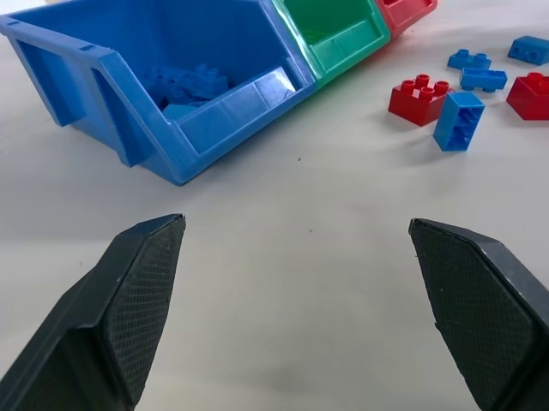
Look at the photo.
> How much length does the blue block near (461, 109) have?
~1.5in
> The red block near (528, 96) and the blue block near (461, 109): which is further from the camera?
the red block
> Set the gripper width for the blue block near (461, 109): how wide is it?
~0.9in
